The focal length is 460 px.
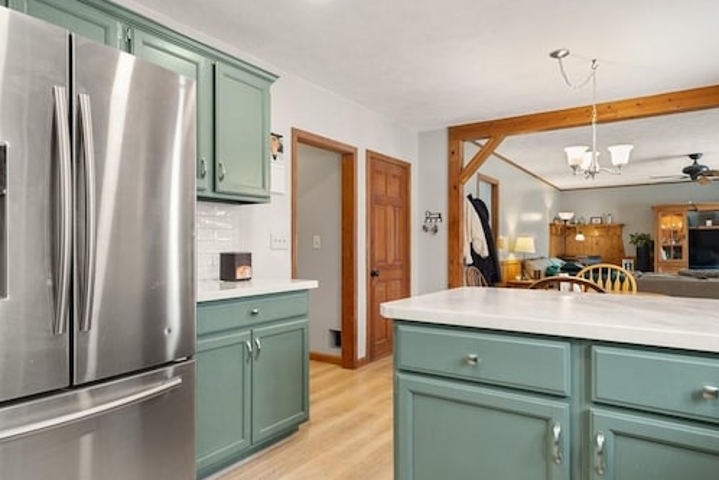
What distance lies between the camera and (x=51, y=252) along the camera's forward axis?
142 cm

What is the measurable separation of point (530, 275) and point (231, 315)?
637cm

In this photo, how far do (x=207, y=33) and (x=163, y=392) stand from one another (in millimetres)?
2239

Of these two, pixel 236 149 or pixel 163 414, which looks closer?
pixel 163 414

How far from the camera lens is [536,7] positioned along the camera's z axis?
8.46 feet

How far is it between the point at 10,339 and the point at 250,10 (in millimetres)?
2075

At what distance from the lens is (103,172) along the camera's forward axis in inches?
61.0

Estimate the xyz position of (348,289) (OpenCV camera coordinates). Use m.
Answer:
(-0.10, 0.47, 4.36)

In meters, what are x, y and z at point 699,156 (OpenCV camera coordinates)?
(5.19, -1.26, 6.98)

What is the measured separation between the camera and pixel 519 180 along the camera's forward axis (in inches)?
326

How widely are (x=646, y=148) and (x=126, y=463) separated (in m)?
7.22

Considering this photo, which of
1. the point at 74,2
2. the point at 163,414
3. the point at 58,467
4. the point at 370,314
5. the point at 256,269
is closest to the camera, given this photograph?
the point at 58,467

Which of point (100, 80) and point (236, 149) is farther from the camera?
point (236, 149)

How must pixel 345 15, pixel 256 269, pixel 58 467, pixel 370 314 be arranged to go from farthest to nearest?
1. pixel 370 314
2. pixel 256 269
3. pixel 345 15
4. pixel 58 467

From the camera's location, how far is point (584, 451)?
131 centimetres

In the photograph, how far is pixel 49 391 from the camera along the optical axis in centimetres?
143

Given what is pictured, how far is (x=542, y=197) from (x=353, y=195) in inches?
269

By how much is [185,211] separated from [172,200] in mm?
74

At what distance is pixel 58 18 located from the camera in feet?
6.72

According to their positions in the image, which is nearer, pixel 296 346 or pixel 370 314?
pixel 296 346

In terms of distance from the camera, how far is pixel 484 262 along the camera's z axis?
19.5 ft

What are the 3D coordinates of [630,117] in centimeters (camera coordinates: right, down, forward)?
(247, -111, 419)

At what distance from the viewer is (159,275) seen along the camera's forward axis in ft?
5.62
